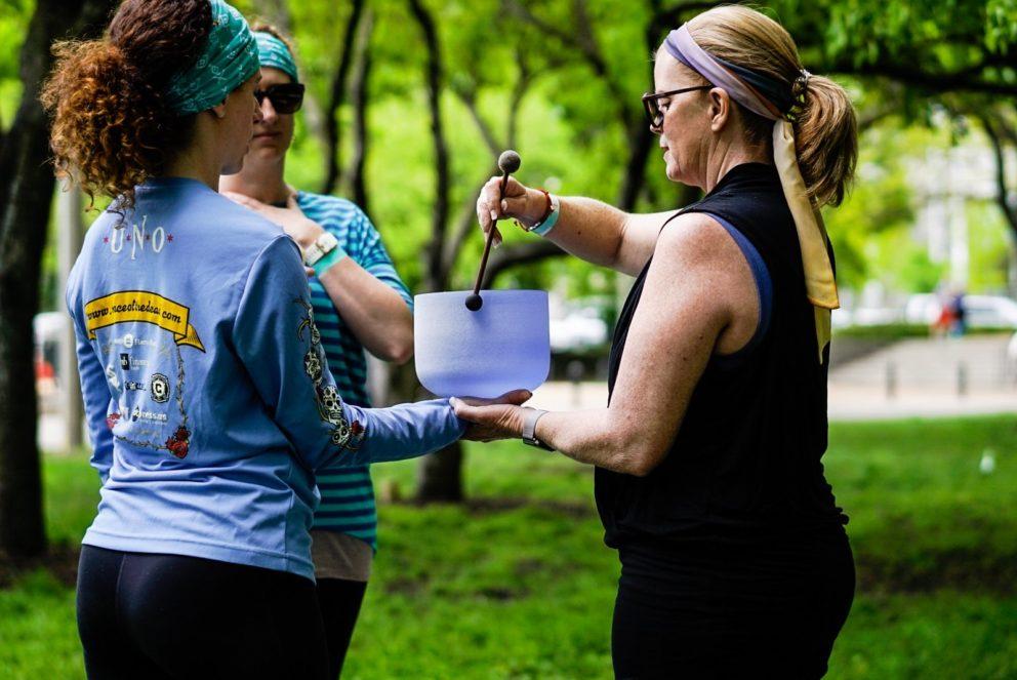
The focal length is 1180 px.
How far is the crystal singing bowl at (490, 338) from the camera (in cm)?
247.1
